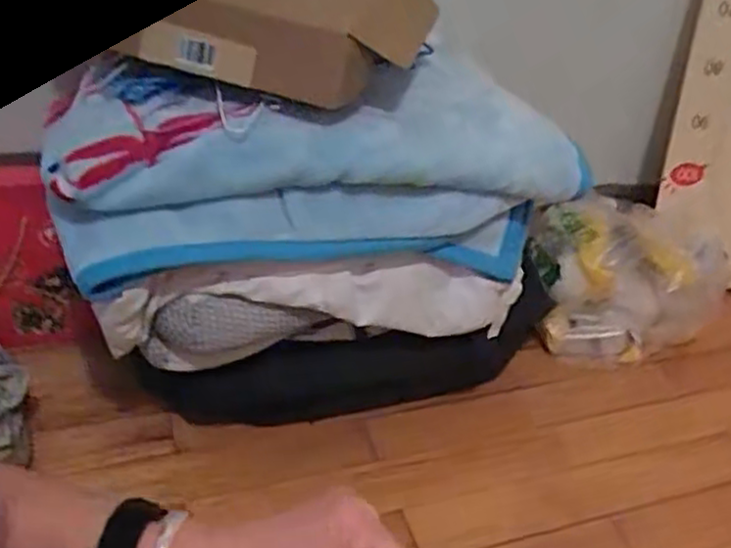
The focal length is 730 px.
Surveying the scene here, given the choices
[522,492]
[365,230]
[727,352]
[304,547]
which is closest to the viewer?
[304,547]

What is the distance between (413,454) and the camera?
1.155 m

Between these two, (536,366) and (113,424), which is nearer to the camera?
(113,424)

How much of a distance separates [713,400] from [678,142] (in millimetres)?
498

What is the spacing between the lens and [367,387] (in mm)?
1203

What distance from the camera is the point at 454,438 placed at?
3.865ft

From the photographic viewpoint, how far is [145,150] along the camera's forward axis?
0.892 metres

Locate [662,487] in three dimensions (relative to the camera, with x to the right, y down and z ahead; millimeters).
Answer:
(466, 336, 1144)

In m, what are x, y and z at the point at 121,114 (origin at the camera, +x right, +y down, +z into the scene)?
(-0.294, -0.192, 0.877)

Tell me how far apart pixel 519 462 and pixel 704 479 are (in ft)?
0.954

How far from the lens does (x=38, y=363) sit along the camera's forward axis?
123.0 centimetres

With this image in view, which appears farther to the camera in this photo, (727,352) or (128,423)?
(727,352)

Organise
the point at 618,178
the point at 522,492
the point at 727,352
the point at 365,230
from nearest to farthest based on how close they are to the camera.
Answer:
the point at 365,230
the point at 522,492
the point at 727,352
the point at 618,178

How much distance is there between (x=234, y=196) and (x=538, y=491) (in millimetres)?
649

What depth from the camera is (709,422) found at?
1250mm

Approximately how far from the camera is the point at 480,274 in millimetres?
1040

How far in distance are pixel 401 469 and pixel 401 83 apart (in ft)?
1.919

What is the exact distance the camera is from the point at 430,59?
3.526ft

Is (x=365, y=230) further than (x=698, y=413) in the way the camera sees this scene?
No

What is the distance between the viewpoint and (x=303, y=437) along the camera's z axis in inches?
46.51

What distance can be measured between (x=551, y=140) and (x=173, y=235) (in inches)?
19.99

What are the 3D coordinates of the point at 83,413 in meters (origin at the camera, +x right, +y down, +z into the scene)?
(-0.435, 0.216, 1.128)

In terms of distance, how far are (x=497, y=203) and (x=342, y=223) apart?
215 mm
